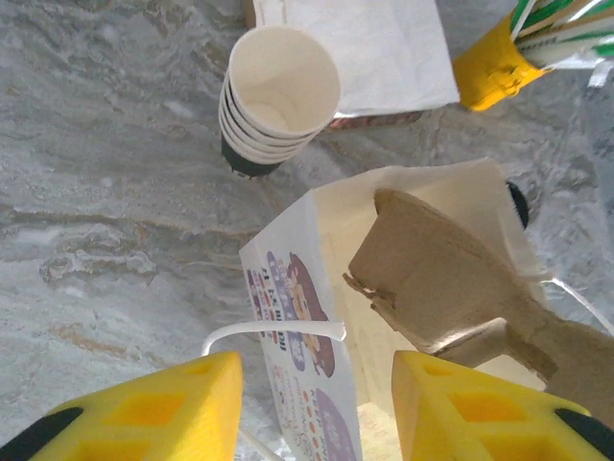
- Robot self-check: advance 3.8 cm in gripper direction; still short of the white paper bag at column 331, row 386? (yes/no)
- Yes
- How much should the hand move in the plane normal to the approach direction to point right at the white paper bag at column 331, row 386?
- Right: 0.8 cm / down: 8.9 cm
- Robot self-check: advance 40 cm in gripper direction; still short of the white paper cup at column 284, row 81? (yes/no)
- No
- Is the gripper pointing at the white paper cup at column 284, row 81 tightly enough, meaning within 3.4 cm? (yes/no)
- No
